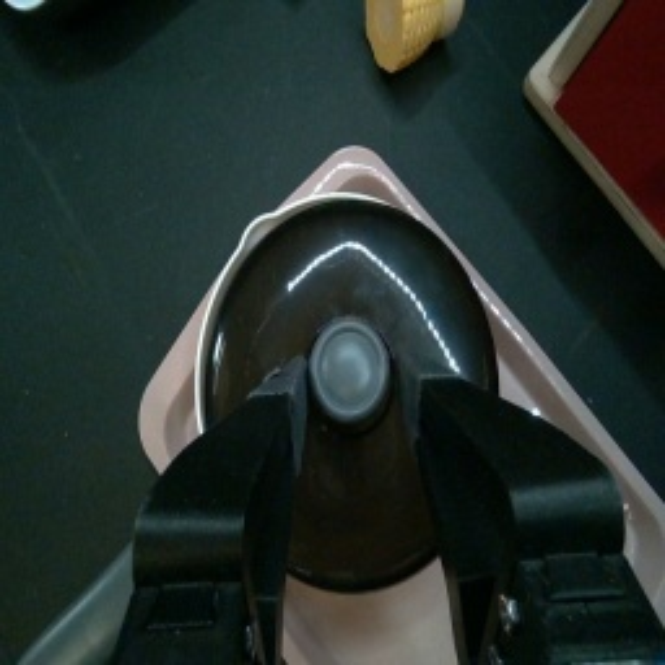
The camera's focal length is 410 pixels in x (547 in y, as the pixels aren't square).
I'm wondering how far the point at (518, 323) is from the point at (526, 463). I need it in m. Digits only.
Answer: 0.122
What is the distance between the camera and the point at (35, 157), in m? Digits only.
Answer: 0.203
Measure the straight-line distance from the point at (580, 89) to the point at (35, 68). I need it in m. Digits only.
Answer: 0.270
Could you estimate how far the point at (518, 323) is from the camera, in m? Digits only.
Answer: 0.188
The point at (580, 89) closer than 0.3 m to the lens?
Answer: yes
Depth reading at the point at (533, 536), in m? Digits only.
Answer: 0.071
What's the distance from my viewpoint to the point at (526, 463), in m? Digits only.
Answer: 0.078
